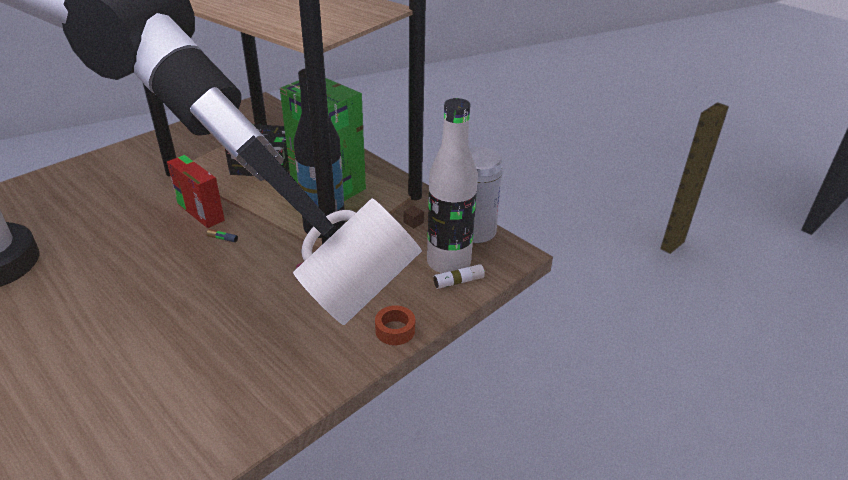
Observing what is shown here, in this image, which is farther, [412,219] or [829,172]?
[829,172]

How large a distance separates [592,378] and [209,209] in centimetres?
129.0

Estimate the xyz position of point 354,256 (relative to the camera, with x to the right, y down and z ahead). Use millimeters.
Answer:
(-59, 14, 562)

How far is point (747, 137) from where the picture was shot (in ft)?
9.871

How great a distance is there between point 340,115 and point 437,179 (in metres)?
0.200

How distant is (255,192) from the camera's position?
3.319 ft

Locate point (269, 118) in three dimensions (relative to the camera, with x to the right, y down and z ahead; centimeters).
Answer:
(-28.3, -22.3, 121.5)

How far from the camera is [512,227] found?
2429 mm

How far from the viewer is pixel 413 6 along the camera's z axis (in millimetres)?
834

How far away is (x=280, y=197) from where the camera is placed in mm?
1002

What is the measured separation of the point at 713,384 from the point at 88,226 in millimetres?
1637

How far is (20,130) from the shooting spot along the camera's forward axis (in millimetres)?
2883

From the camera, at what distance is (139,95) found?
9.919ft

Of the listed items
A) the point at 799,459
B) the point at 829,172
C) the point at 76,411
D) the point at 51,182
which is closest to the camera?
the point at 76,411

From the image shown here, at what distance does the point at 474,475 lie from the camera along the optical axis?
1617mm

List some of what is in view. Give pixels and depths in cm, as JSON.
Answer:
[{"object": "cube", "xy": [413, 217], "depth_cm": 94.2}, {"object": "mug", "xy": [355, 260], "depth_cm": 56.2}]

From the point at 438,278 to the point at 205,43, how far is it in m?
2.586

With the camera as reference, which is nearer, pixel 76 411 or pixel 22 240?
pixel 76 411
